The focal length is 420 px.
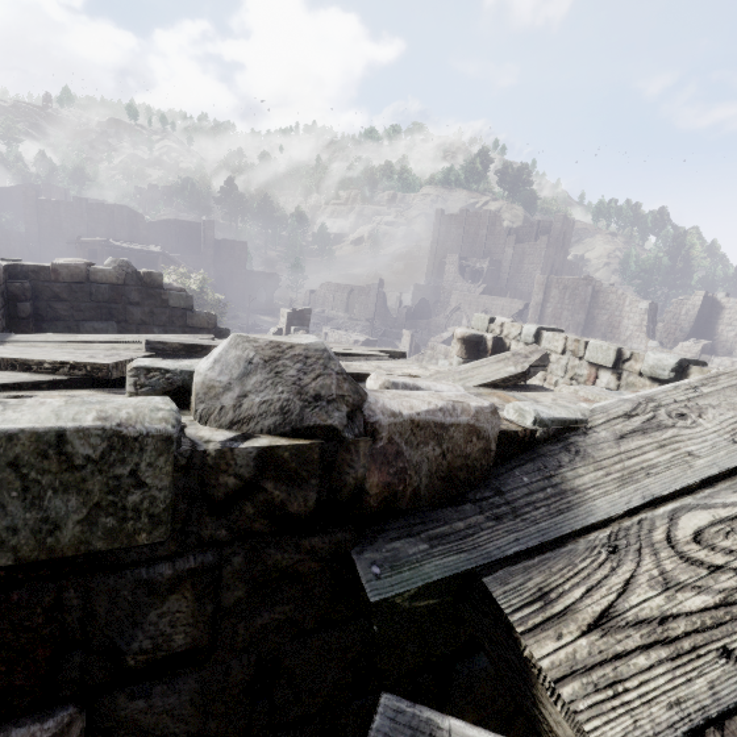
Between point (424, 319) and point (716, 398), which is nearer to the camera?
point (716, 398)

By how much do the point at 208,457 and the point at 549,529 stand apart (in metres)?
1.21

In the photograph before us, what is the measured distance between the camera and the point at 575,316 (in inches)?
1536

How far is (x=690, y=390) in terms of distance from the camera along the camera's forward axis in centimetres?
235

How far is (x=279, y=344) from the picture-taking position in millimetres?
1463

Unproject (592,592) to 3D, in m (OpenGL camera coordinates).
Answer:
(0.72, -0.72, -1.34)

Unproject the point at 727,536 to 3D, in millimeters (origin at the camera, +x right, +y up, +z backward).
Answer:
(1322, -620, -1556)

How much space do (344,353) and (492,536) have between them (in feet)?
17.8

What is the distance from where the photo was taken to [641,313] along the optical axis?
113 ft

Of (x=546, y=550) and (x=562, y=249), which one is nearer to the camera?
(x=546, y=550)

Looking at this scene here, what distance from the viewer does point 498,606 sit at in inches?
51.4

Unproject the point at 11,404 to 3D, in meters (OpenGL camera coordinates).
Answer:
(-0.87, -0.09, -1.02)

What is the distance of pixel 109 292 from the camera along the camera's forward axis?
9.46 metres

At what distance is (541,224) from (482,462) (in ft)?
266

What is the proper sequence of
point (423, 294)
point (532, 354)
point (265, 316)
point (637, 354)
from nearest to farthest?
point (532, 354) < point (637, 354) < point (265, 316) < point (423, 294)

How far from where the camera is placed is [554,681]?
112cm

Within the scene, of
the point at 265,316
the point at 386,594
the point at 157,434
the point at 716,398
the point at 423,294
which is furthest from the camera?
the point at 423,294

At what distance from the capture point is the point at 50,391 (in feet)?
11.2

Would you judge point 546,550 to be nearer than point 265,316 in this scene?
Yes

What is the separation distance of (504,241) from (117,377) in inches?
2813

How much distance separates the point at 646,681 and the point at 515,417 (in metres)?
1.04

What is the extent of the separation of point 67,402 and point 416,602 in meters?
1.19

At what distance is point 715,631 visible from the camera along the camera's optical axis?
4.10 feet
